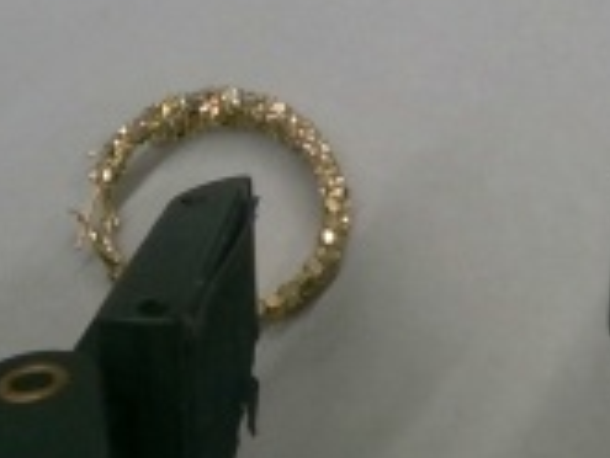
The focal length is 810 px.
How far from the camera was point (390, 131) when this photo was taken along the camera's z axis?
15.3 centimetres

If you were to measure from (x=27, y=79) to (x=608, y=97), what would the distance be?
0.375ft

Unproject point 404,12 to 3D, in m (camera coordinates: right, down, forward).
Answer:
(0.021, -0.045, 0.165)

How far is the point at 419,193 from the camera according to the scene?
0.484 feet

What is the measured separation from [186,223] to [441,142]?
0.074 metres

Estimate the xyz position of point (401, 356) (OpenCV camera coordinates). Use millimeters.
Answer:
(16, 21, 135)

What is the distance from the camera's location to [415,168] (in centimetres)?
15.0

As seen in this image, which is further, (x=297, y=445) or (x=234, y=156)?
(x=234, y=156)

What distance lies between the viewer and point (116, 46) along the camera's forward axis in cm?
16.0

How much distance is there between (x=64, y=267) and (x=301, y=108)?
0.052 metres

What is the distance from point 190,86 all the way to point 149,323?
0.302 feet

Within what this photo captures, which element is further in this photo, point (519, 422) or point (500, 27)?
point (500, 27)

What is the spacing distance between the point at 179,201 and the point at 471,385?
0.062 m

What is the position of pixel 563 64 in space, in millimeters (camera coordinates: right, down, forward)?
(53, -34, 160)

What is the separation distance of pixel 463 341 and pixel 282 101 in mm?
57

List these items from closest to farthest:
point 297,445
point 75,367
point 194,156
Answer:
point 75,367
point 297,445
point 194,156

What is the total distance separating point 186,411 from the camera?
0.241ft

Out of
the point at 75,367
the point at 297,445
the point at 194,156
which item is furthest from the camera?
the point at 194,156

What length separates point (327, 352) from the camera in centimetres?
13.5

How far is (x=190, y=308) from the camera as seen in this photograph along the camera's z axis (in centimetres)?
7.4

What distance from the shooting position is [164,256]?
8.5 cm

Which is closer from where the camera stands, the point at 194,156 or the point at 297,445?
the point at 297,445

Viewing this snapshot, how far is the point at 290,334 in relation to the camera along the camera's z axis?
0.136 meters
